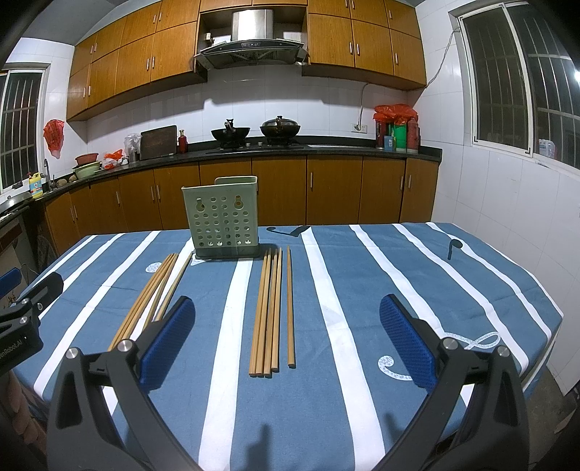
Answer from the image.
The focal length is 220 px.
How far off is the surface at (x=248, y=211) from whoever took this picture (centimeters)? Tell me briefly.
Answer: The depth of the surface at (x=248, y=211) is 38.5 centimeters.
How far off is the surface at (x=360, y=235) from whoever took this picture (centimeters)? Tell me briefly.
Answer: The depth of the surface at (x=360, y=235) is 52.1 centimeters.
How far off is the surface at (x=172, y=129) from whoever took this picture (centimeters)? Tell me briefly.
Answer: The depth of the surface at (x=172, y=129) is 175.0 centimeters.
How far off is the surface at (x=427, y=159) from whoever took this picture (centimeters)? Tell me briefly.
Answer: The depth of the surface at (x=427, y=159) is 152.2 centimeters.
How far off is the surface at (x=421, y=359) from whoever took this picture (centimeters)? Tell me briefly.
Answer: The depth of the surface at (x=421, y=359) is 6.7 centimeters.
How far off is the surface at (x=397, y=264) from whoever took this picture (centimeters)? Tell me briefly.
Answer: The depth of the surface at (x=397, y=264) is 39.4 centimeters.
